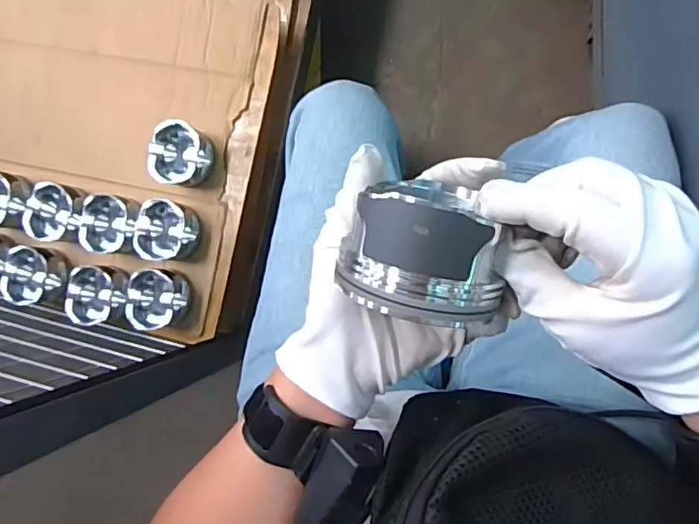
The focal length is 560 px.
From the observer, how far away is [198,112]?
0.83 meters

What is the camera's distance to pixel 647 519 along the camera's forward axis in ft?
0.96

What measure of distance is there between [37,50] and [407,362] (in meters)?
0.85

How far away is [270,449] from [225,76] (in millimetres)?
641

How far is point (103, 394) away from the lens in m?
0.52

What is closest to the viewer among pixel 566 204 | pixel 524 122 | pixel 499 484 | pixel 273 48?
pixel 566 204

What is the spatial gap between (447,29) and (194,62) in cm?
47.4

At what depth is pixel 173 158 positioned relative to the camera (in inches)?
31.39

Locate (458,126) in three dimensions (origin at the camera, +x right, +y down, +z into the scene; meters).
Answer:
(0.201, -0.250, 1.028)

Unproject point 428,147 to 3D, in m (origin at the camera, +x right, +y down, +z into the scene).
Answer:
(0.147, -0.214, 1.039)

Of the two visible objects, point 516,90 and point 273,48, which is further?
point 516,90

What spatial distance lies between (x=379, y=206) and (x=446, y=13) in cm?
90.0

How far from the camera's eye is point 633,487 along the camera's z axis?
0.29 metres

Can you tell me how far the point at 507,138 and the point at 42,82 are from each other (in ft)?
2.57

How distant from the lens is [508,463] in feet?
0.93

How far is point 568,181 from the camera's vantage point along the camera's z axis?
25.2 cm

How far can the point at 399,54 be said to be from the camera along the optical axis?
1.03 m

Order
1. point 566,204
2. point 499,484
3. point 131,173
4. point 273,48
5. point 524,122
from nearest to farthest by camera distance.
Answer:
1. point 566,204
2. point 499,484
3. point 273,48
4. point 131,173
5. point 524,122

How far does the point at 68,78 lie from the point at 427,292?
0.83 m

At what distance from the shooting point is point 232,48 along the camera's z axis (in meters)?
0.81

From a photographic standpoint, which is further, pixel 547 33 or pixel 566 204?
pixel 547 33

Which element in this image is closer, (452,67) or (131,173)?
(131,173)

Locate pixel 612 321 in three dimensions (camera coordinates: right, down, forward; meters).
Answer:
(0.115, 0.026, 0.244)
